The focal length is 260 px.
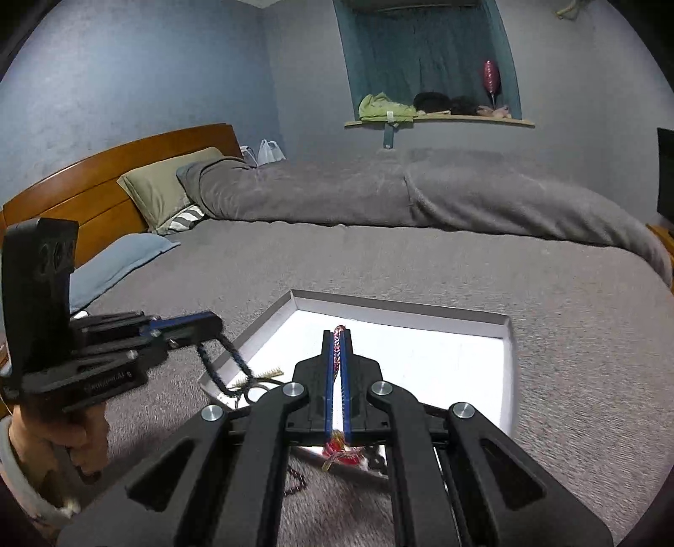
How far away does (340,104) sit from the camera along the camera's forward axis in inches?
75.43

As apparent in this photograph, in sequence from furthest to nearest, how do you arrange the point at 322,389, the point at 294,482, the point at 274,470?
the point at 294,482 > the point at 322,389 > the point at 274,470

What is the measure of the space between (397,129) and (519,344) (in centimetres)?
209.7

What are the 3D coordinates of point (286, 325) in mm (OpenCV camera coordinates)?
(-66, 69, 355)

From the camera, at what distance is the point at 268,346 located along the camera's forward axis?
32.1cm

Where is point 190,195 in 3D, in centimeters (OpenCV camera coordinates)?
(-70.5, -39.7, 109.5)

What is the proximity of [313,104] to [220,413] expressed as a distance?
2.523 metres

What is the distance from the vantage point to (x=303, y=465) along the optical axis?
17.5 centimetres

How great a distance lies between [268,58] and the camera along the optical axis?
1.840 meters

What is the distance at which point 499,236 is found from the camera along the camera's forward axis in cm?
48.2

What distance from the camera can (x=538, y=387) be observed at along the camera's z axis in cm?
17.9

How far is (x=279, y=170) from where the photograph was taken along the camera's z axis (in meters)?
1.143

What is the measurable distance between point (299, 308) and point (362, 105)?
215.3cm

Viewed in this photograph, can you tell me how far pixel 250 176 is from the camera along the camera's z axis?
1124mm

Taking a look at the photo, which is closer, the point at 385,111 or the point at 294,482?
the point at 294,482

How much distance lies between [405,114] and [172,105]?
1740 millimetres

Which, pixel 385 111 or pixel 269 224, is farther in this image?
pixel 385 111
